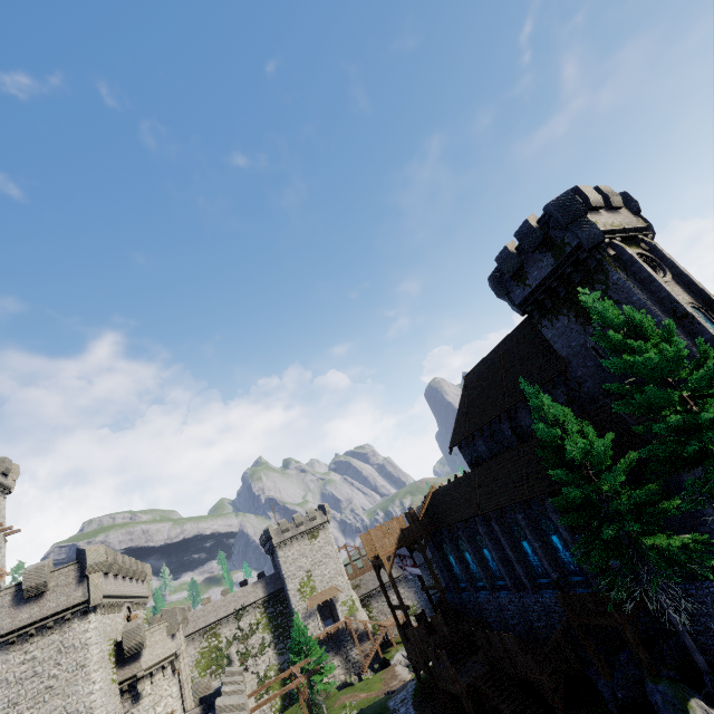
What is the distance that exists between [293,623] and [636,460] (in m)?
41.5

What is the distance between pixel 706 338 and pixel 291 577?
61.0 meters

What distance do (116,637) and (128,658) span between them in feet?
7.39

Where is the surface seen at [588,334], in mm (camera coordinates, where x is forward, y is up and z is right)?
(21938, 1405, 14225)

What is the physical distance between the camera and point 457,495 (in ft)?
107

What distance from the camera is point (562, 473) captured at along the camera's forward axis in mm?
16578

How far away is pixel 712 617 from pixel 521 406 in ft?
46.2

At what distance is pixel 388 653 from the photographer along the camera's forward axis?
5300 centimetres

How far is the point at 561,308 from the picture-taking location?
23094mm

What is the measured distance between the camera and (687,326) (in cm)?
1852

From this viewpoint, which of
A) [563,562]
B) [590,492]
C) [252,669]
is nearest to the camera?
[590,492]

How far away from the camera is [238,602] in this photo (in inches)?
2207

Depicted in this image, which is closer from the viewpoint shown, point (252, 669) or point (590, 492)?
point (590, 492)

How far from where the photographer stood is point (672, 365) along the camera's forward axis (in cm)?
1343

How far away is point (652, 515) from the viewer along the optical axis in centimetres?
1515

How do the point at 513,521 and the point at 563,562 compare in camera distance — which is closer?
the point at 563,562

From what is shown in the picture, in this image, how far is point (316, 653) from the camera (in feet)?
133

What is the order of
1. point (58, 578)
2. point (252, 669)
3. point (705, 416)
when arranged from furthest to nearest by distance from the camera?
point (252, 669)
point (58, 578)
point (705, 416)

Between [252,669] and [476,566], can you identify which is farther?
[252,669]

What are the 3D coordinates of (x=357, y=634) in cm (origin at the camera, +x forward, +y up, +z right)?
(5459, -4240, 9)

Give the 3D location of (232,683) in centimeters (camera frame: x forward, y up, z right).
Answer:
(2373, -2169, -827)

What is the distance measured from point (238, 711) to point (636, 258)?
99.3ft

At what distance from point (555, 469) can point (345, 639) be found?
179 feet
